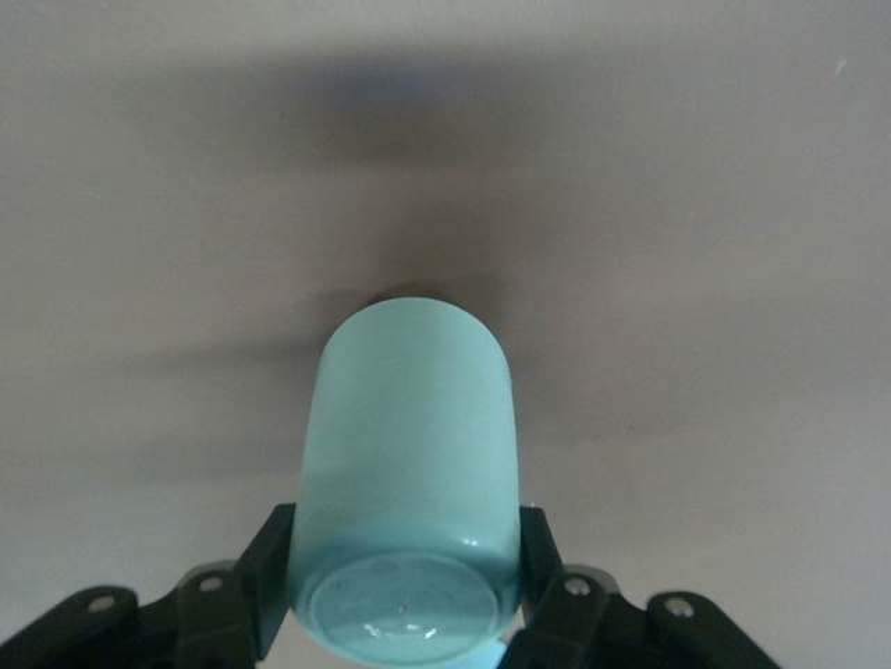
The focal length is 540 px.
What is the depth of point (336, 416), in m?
0.148
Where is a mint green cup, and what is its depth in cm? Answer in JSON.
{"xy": [404, 570], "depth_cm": 11.9}
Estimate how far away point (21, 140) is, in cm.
16.3
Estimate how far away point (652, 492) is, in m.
0.253
